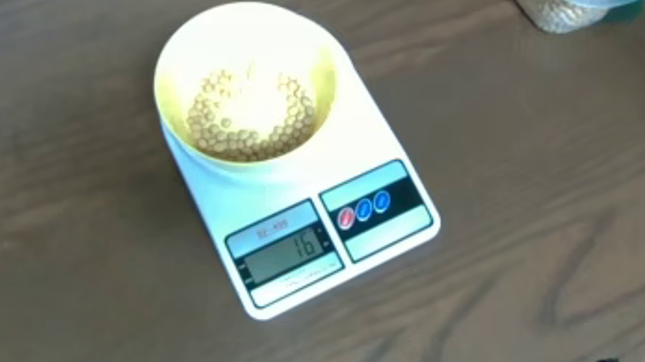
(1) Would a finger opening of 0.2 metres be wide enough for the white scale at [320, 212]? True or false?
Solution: True.
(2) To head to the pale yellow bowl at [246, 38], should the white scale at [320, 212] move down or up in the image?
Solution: up
